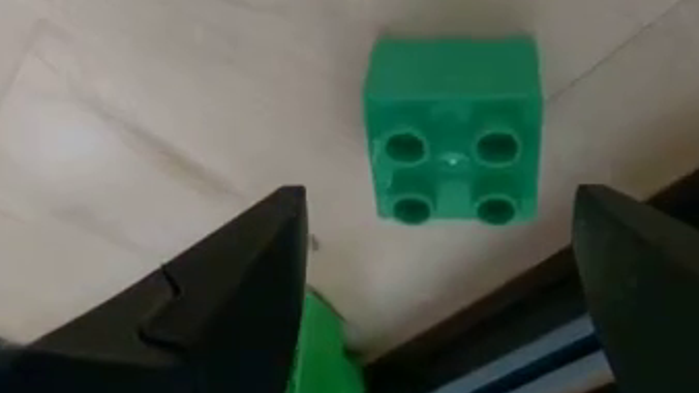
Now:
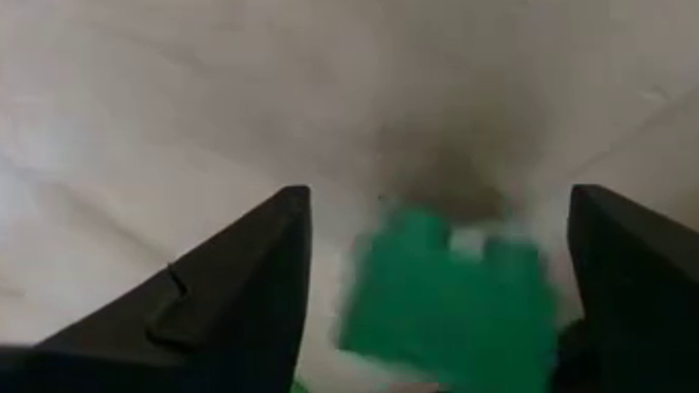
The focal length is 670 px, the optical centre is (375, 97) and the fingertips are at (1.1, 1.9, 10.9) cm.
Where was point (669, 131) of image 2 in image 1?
[643, 53]
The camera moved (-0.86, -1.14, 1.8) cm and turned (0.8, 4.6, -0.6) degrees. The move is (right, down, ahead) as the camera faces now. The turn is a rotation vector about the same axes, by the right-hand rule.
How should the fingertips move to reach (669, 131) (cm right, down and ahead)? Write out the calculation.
Same point in image 1: (643, 53)
Lens distortion: small
Without the rotation = (643, 53) rotated by (-0.8, -4.6, 0.6) degrees = (583, 66)
Disparity in x = 583 − 669 = -86 px
Pixels from centre = 583 − 375 = 208 px
Depth = (focal length × move right − pixels from centre × move ahead) ÷ disparity = (670 × (-0.86) − 208 × 1.8) ÷ (-86) = (-576.2 − 374.4) ÷ (-86) = -950.6 ÷ (-86) = 11.1 cm
Right of the camera = (x − centre x) × depth ÷ focal length = (669 − 375) × 11.1 ÷ 670 = 4.9 cm
Down from the camera = (y − centre y) × depth ÷ focal length = (131 − 97) × 11.1 ÷ 670 = 0.6 cm
Offset = (right, down, depth) − fingertips = (4.9, 0.6, 11.1) − (1.1, 1.9, 10.9) = (3.8, -1.3, 0.2) cm
Between the fingers? maybe
